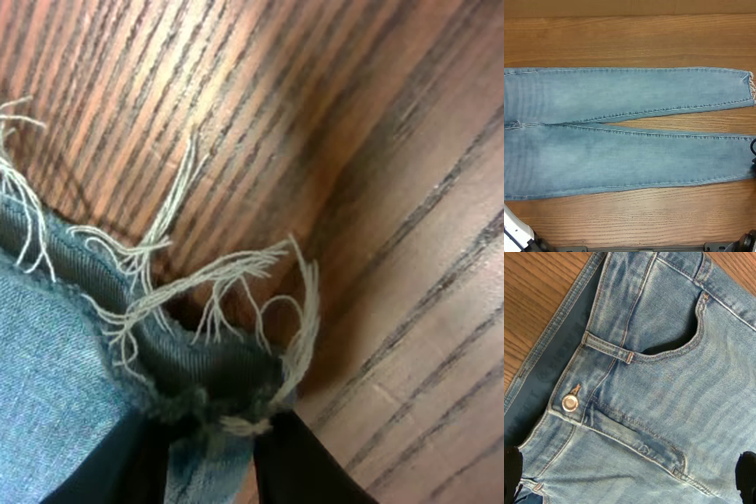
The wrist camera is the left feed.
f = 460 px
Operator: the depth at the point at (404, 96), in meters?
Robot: 0.068 meters.
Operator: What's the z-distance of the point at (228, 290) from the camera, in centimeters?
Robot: 8.4 centimeters.
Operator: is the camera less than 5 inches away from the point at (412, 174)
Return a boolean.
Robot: True
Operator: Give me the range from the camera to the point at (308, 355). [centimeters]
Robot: 8.6 centimeters.
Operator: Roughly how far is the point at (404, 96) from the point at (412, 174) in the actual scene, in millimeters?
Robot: 12 millimeters.
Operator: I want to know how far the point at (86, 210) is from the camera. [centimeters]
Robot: 8.2 centimeters.
